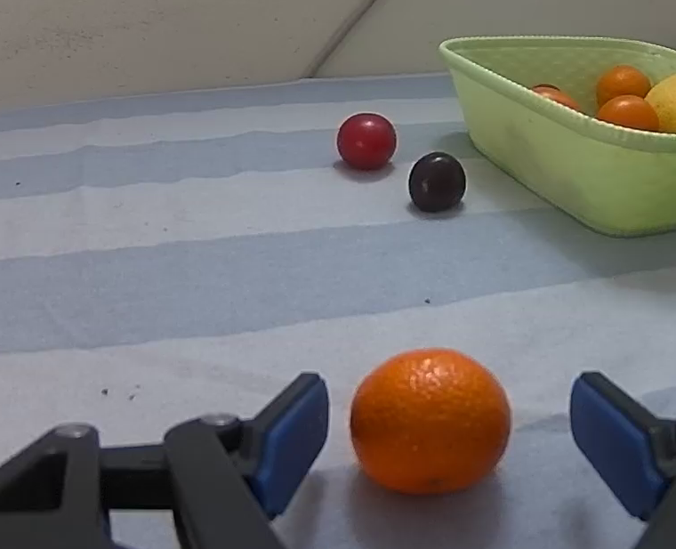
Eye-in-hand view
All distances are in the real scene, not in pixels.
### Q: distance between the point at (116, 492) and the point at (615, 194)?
219 millimeters

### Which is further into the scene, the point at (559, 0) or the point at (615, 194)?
the point at (559, 0)

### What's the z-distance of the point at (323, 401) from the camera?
142 millimeters

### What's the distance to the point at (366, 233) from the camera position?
266 millimeters

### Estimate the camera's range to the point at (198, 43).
455 millimeters

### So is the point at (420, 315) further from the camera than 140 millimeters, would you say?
yes

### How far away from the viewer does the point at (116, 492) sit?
94 millimeters

